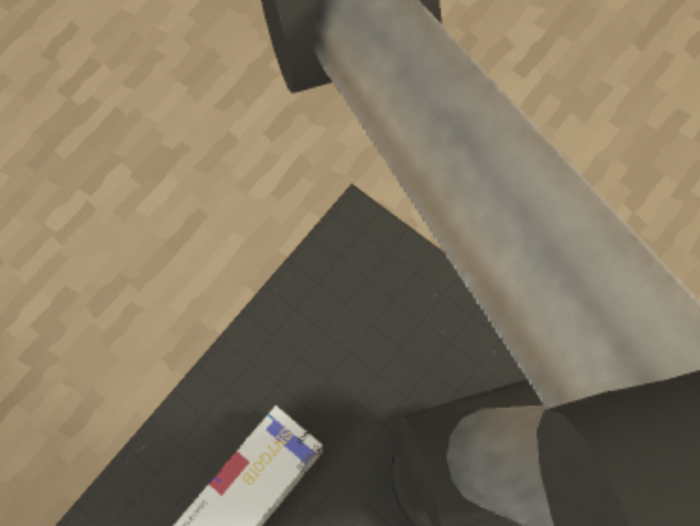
Looking through the camera, the spot at (89, 320) is about 5.4 feet away.
A string stretched from the spot at (87, 464) to the spot at (44, 404) would measure 0.4 feet.
From the viewpoint of this photo, the spot at (584, 495) is 0.9 feet away.
Along the camera's viewing axis, the spot at (106, 423) is 5.2 feet out.
Between the spot at (244, 502) and the spot at (30, 519), the distance is 3.3 feet.
